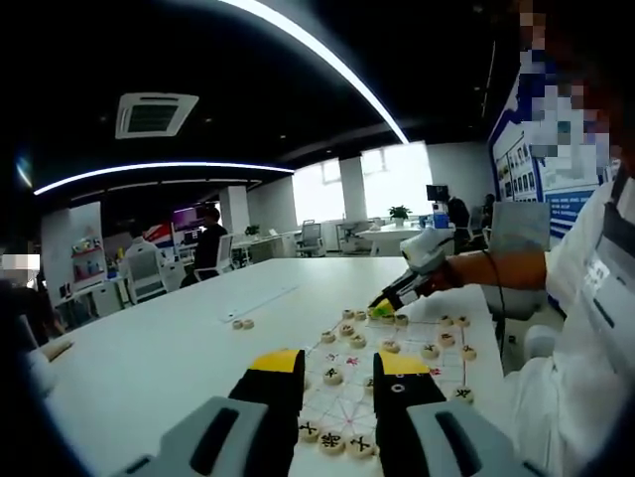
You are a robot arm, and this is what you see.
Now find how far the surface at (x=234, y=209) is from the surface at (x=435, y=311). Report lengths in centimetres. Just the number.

680.2

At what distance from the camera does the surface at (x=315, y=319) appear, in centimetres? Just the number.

45.3

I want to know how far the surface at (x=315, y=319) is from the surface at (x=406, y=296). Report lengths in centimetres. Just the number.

20.6

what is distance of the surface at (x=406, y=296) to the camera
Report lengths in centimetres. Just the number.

36.4

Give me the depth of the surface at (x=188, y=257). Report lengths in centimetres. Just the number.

398.4

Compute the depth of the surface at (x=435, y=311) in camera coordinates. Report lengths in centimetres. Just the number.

39.8

